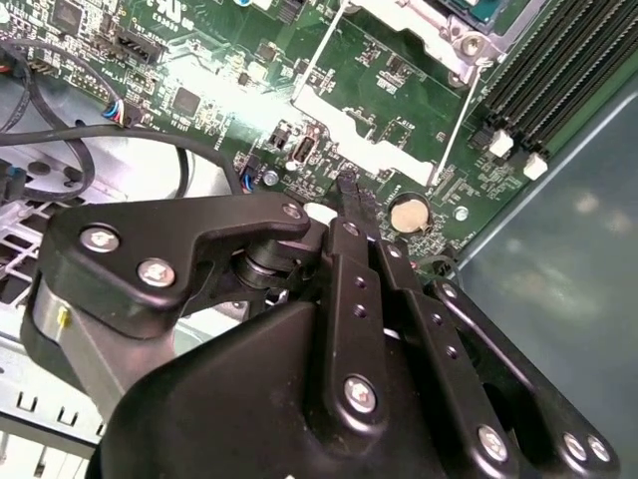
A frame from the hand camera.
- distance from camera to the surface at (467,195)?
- 20.2 cm
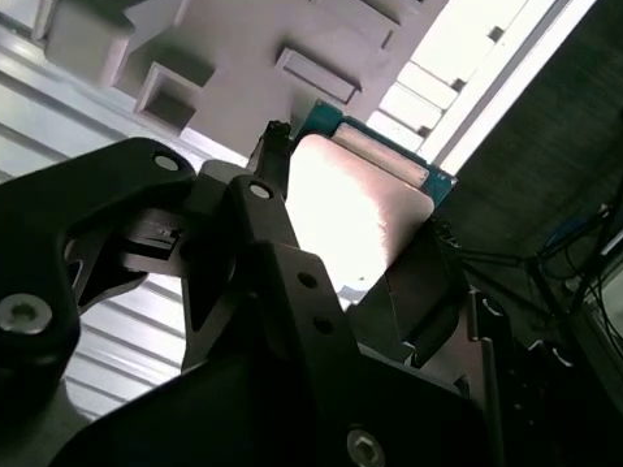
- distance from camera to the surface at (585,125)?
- 120.9 cm
